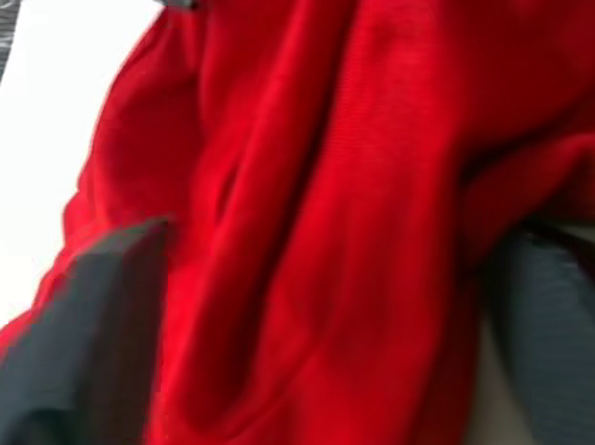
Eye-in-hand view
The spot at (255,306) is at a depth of 0.107 meters.
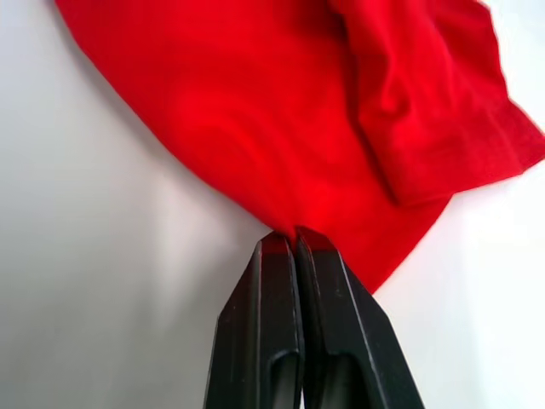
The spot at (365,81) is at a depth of 0.137 meters.
